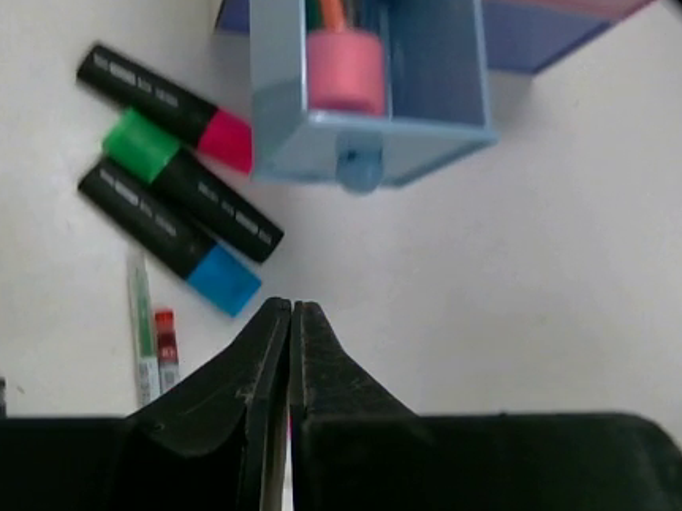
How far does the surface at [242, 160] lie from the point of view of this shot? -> about 33.5 centimeters
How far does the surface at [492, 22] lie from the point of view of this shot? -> about 36.6 centimeters
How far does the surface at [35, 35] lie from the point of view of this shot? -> about 31.7 centimeters
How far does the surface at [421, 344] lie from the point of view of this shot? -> about 36.9 centimeters
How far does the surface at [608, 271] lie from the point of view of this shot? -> about 43.3 centimeters
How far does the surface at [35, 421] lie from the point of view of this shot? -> about 3.4 centimeters
